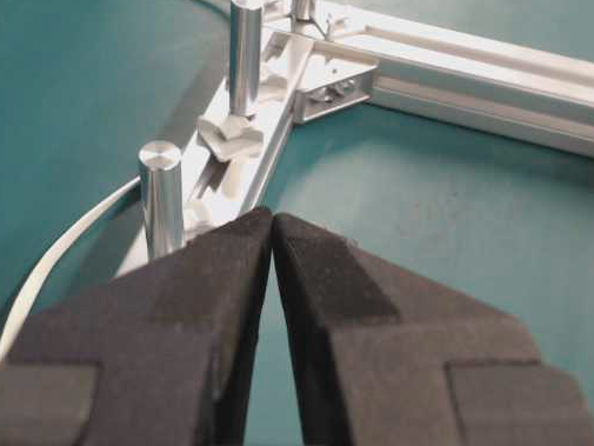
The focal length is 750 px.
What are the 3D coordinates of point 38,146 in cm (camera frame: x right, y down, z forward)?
(-11.3, -3.3, 32.1)

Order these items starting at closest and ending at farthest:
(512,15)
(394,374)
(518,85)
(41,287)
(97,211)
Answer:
1. (394,374)
2. (41,287)
3. (97,211)
4. (518,85)
5. (512,15)

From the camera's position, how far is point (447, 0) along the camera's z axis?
1.393ft

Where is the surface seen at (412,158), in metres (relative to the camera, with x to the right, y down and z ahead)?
(0.051, -0.029, 0.336)

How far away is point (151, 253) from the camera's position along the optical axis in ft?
0.775

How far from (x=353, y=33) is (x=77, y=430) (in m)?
0.280

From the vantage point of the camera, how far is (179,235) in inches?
9.11

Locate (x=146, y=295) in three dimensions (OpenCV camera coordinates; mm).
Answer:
(-21, 10, 106)

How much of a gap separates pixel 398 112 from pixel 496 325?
0.891 ft

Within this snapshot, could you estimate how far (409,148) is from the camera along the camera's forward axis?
1.114 ft

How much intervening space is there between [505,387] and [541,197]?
265 millimetres

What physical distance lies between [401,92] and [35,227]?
0.172m

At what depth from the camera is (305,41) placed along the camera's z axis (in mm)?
333

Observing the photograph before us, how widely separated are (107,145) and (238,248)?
0.225 metres

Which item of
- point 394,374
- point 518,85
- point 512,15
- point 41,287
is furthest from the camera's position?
point 512,15

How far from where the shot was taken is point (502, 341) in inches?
3.53

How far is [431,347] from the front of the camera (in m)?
0.090

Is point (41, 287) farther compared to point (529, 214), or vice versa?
point (529, 214)

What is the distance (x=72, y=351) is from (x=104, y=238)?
20.7cm

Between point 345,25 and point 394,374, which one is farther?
point 345,25

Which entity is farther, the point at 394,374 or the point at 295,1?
the point at 295,1

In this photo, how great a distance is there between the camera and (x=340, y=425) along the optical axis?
0.089 metres

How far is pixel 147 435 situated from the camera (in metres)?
0.084
